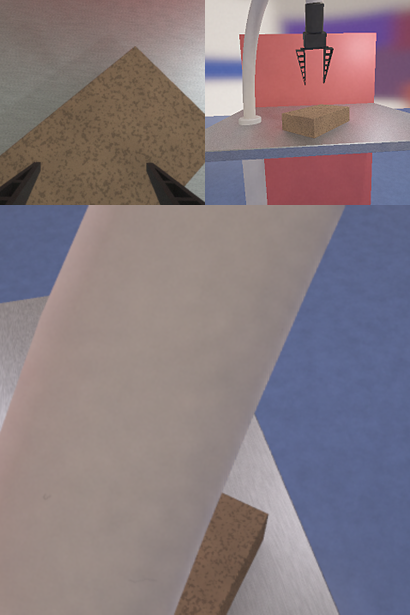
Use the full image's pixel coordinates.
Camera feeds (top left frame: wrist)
Query: distance camera the box @ (99, 165)
A rough figure will do. Tell me briefly.
Result: Depth: 25 cm.
Query: I need to know which is nearer the camera, the surface at (196, 64) or the surface at (73, 174). Answer in a sentence.
Result: I'd say the surface at (73, 174).
Query: Is the surface at (34, 97) less than 80 cm away from where the picture was taken? True or false?
Result: true
Query: I'm trying to tell which is farther from the camera, the surface at (183, 86) or the surface at (108, 124). Answer in a sentence.
Result: It would be the surface at (183, 86).
Query: In this picture, how far from the camera is the surface at (94, 15)? A rough figure will do. Tell me briefly.
Result: Maybe 37 cm.
Query: What is the distance between the camera and the surface at (102, 29)? A rough figure will do. Answer in a sentence.
Result: It's 36 cm away.
